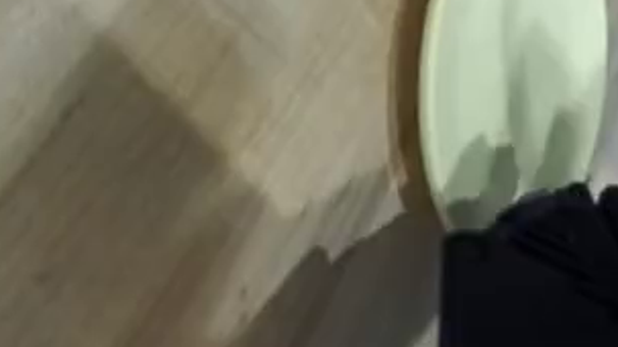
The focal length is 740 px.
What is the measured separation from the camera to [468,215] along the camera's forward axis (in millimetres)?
200

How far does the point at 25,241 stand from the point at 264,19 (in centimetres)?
5.7

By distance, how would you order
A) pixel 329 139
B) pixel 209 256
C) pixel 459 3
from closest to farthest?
pixel 209 256
pixel 329 139
pixel 459 3

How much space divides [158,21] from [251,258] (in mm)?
49

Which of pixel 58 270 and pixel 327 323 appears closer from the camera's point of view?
pixel 58 270

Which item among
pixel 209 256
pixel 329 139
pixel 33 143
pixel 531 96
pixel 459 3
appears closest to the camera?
pixel 33 143

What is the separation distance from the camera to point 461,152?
19.4 centimetres

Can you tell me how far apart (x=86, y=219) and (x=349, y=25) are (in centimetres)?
7.0

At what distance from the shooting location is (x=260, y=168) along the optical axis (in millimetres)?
147

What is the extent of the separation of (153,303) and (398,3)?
3.46 inches

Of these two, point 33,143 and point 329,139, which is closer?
point 33,143

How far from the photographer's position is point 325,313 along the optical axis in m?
0.168

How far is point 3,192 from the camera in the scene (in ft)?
0.368

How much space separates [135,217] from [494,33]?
0.379 ft

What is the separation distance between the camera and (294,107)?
0.152 meters

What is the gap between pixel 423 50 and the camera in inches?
6.76

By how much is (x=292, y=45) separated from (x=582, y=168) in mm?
144

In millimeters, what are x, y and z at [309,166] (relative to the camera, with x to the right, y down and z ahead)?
(0, -2, 158)

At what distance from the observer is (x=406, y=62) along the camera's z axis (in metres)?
0.179

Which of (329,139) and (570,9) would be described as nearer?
(329,139)

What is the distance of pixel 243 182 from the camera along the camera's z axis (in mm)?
145

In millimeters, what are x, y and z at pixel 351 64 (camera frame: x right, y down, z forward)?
(10, -24, 164)

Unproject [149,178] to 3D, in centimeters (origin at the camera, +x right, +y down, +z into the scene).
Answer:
(-2.6, 0.1, 13.0)
